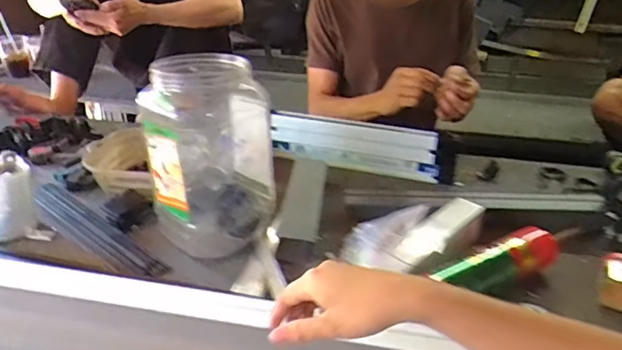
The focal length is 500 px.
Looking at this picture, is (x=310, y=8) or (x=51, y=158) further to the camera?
(x=310, y=8)

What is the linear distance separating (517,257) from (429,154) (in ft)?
1.200

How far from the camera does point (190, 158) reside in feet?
3.010

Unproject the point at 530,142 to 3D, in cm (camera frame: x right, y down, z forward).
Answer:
(72.1, -10.6, 164.2)

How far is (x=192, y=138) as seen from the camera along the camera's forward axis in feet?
2.969

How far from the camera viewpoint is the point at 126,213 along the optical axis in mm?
883

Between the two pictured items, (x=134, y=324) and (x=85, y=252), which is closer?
(x=134, y=324)

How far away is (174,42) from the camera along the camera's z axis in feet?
4.903

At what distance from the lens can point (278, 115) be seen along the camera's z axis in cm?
114.5

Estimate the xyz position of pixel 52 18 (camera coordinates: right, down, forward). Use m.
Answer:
(-0.776, -0.472, 1.502)

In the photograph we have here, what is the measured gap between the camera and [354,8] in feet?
4.072

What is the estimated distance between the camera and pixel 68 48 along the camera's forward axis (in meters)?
1.519

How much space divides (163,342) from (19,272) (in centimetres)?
24.1

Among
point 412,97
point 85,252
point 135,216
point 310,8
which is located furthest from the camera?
point 310,8

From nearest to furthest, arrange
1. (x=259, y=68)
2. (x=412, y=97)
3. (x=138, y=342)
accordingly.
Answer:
(x=138, y=342), (x=412, y=97), (x=259, y=68)

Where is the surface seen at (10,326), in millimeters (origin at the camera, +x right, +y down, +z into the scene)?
(-382, 194, 636)

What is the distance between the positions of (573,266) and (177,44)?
3.952ft

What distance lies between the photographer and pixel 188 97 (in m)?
0.850

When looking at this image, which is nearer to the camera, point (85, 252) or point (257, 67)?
point (85, 252)

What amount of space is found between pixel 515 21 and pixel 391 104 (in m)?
1.193

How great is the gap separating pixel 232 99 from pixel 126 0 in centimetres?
63.4

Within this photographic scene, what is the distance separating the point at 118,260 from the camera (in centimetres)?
76.5

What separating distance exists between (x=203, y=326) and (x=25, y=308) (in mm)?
248
